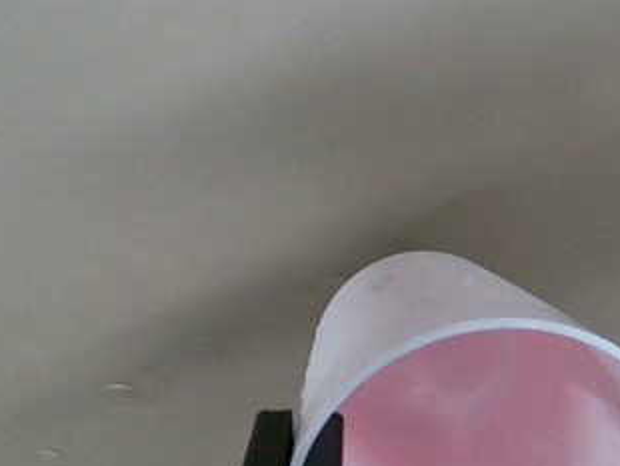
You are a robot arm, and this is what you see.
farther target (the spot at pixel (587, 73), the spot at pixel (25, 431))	spot at pixel (25, 431)
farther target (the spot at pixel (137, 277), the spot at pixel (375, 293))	spot at pixel (137, 277)
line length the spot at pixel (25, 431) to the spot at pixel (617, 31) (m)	0.266
